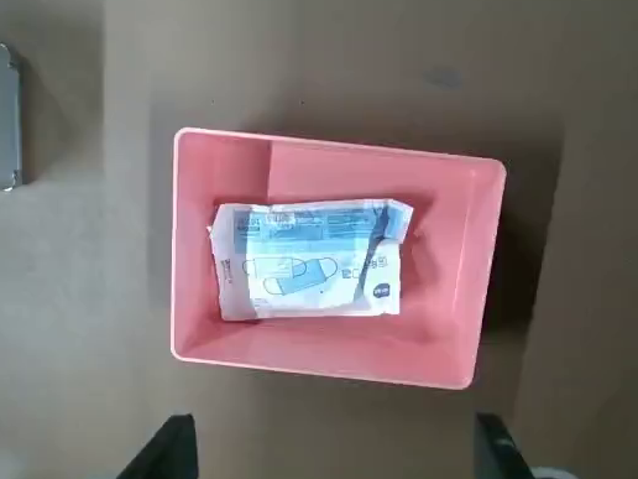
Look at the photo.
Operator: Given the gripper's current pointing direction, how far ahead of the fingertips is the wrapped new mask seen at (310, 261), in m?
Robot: 0.40 m
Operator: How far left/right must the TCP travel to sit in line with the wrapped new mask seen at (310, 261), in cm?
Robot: 6 cm left
